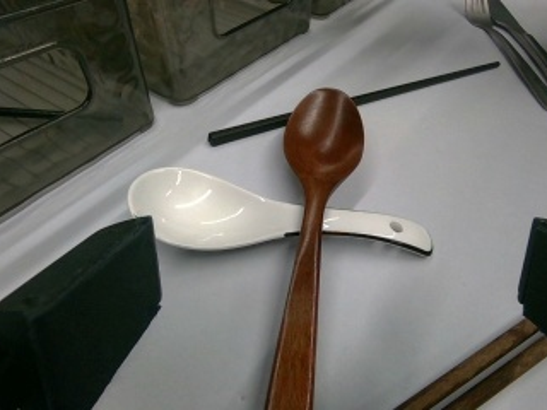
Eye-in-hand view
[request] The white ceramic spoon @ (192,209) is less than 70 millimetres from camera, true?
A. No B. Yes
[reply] A
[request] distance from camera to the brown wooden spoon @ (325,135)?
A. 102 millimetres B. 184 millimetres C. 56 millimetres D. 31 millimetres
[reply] B
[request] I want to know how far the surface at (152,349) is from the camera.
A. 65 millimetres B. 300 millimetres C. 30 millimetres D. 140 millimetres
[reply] D
